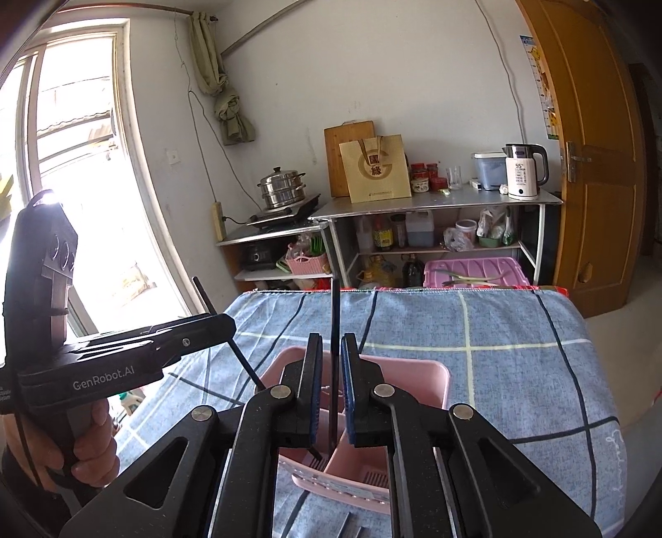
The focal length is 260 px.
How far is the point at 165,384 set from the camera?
0.40 meters

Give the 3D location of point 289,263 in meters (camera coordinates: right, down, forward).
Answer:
(-0.214, -0.078, 1.354)

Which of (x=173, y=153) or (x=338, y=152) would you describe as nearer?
(x=173, y=153)

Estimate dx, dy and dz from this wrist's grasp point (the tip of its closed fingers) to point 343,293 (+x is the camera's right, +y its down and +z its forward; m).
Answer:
(0.029, -0.004, 0.402)

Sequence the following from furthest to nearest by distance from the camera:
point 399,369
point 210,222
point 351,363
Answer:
point 210,222
point 399,369
point 351,363

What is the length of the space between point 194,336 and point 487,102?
159.3cm

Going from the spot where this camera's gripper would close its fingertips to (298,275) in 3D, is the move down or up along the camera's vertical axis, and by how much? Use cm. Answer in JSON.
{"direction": "up", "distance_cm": 5.0}

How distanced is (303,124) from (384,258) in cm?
98.6

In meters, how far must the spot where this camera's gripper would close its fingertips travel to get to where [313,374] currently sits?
0.04

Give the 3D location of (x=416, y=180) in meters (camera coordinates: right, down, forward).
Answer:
(0.459, -0.511, 1.210)

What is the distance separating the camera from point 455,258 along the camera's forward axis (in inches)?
51.43

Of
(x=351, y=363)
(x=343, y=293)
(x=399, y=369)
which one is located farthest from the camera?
(x=343, y=293)

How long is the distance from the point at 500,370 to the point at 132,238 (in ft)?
13.42

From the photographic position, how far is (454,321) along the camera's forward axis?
381mm

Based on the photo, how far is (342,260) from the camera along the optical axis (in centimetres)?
127.7

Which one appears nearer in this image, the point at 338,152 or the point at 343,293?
the point at 343,293

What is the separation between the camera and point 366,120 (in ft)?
4.11

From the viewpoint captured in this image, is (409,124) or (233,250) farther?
(233,250)

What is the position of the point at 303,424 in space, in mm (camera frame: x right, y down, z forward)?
(-8, 44, 68)

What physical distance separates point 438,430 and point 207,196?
157.1cm

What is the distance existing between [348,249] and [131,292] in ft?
11.61

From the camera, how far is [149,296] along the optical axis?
2933 mm

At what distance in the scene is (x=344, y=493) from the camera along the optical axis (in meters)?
0.18

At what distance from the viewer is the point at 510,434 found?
189mm

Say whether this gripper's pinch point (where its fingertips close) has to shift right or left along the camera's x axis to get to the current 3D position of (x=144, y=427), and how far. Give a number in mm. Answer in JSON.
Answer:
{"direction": "left", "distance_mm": 325}

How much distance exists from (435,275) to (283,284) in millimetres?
953

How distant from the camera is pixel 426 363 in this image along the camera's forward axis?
0.17 m
